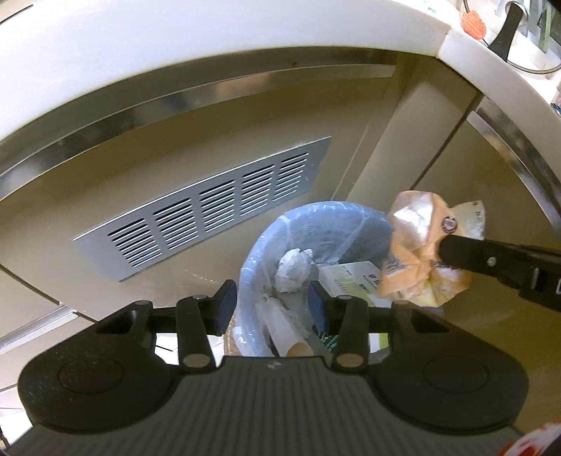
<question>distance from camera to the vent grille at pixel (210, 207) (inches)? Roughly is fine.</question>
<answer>Approx. 8 in</answer>
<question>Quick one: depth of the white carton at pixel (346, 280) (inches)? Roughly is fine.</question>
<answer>Approx. 11 in</answer>
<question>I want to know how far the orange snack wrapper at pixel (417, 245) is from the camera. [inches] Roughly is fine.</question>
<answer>Approx. 5 in</answer>
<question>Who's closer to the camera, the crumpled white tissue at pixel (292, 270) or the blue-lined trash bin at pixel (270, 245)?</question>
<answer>The blue-lined trash bin</answer>
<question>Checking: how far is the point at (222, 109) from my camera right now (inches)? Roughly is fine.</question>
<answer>Approx. 5 in</answer>
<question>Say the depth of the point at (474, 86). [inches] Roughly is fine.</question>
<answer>Approx. 7 in</answer>
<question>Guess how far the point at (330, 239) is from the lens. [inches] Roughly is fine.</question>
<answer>Approx. 14 in</answer>
